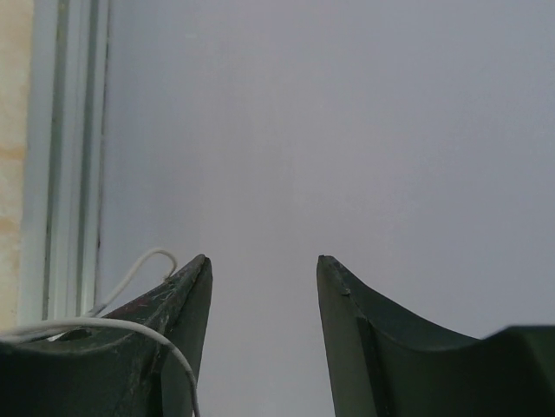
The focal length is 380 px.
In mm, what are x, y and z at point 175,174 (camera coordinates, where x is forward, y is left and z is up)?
(290, 79, 27)

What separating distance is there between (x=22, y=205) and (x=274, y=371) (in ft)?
0.70

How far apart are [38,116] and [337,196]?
23.1 cm

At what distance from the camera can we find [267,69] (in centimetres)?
24.9

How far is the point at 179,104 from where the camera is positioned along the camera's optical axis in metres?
0.29

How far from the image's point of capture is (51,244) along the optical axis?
11.55 inches

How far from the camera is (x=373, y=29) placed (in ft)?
0.73

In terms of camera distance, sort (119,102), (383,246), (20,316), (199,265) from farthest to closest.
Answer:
(119,102) → (20,316) → (383,246) → (199,265)

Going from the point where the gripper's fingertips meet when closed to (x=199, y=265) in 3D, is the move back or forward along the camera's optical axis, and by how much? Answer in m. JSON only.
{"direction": "back", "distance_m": 0.018}

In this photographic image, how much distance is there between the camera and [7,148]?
0.26m

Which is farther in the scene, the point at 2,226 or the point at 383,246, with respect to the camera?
the point at 2,226

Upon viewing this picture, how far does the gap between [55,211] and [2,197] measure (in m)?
0.04

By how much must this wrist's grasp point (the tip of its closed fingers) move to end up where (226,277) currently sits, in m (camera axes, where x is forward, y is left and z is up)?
(0.108, 0.030, -0.026)

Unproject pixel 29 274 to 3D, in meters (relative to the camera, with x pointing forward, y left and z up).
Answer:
(0.275, 0.184, -0.049)

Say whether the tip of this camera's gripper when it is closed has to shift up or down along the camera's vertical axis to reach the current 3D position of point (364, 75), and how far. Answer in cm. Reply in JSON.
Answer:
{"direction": "up", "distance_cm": 10.1}

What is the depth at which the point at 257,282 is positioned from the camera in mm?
244

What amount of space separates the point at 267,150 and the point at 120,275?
0.18 m

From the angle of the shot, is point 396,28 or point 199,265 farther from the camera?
point 396,28

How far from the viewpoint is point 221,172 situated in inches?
10.40

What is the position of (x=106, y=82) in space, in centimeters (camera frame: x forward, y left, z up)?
(33.5, 15.4, 11.3)

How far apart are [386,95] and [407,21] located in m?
0.04

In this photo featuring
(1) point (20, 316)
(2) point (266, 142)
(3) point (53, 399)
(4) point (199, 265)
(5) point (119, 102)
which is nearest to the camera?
(3) point (53, 399)

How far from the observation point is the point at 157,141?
0.30 meters

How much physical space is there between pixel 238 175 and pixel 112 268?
155 millimetres

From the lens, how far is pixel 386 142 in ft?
0.71

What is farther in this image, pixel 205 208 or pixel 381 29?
pixel 205 208

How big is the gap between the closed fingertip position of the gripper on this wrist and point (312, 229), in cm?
8.6
